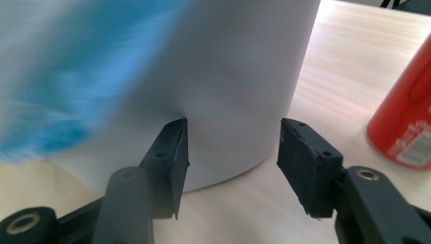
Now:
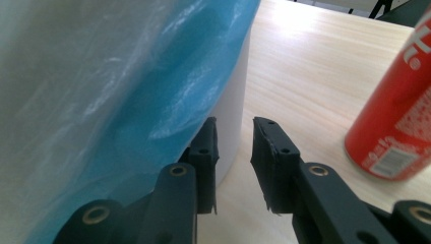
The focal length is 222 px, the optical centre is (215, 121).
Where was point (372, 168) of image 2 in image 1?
[399, 156]
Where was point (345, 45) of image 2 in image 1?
[359, 35]
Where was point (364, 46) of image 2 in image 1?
[379, 35]
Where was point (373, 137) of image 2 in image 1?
[401, 124]
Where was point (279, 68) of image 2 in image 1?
hidden
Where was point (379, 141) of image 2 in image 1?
[409, 127]
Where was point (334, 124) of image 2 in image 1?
[354, 114]
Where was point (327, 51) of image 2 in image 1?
[342, 41]
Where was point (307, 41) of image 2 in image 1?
[320, 32]
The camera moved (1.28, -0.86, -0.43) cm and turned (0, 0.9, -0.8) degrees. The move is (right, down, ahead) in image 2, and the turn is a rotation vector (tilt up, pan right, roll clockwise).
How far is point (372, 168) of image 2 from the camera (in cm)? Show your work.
Same point in image 1: (399, 156)
Lens distortion: small
Corrected for the turn = (399, 156) rotated by (0, -0.9, 0.8) degrees = (393, 158)
Shift in x = 393 - 372 = 21 px
Pixels from centre = 393 - 215 = 178 px
Depth = (focal length · move right - pixels from centre · move ahead) / shift = (222 · 1.28 - 178 · (-0.43)) / 21 = (284.16 - (-76.54)) / 21 = 360.7 / 21 = 17.2 cm
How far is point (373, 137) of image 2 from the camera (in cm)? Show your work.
Same point in image 1: (401, 124)
Lens distortion: small
Corrected for the turn = (401, 124) rotated by (0, -0.9, 0.8) degrees = (395, 127)
Shift in x = 395 - 373 = 22 px
Pixels from centre = 395 - 215 = 180 px
Depth = (focal length · move right - pixels from centre · move ahead) / shift = (222 · 1.28 - 180 · (-0.43)) / 22 = (284.16 - (-77.4)) / 22 = 361.56 / 22 = 16.4 cm
